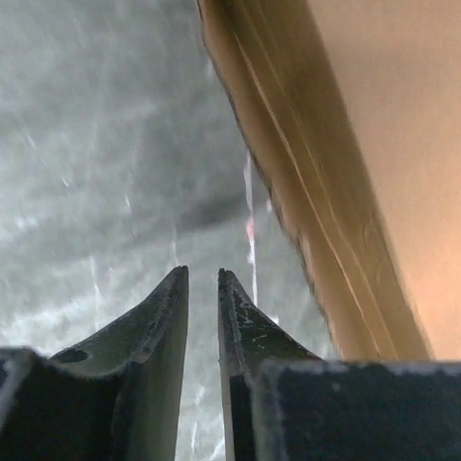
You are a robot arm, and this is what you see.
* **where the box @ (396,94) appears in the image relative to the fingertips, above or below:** above
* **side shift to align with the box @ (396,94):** 2 inches right
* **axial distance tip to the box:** 1 inch
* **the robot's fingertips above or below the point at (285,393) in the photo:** above
